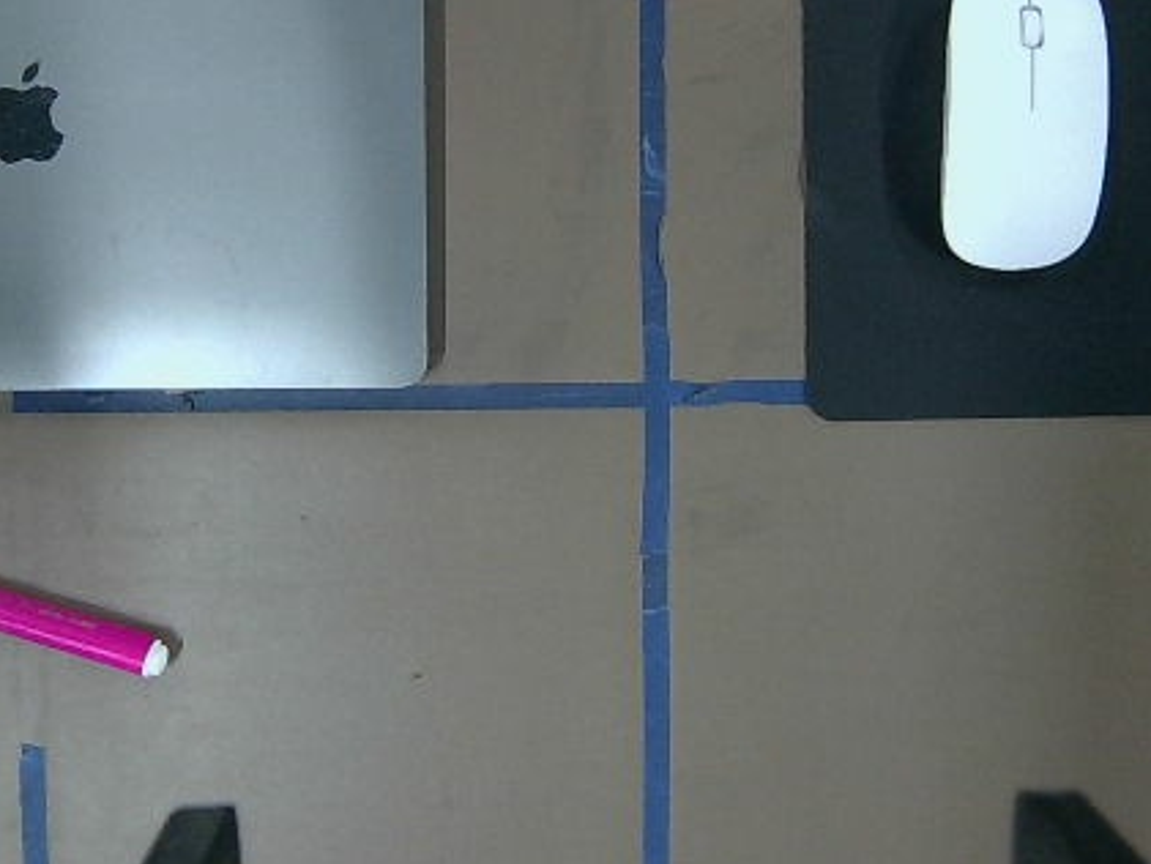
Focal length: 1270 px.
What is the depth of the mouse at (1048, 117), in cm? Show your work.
True size ≈ 5.9 cm
Opposite edges: (943, 113), (1107, 120)
Size in the image = sqrt((1107 - 943)^2 + (120 - 113)^2) = 164 px
Distance from the camera = focal length * true size / size in the image = 1270 * 5.9 / 164 = 45.7 cm
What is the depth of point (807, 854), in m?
0.501
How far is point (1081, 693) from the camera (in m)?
0.495
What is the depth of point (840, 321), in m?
0.487
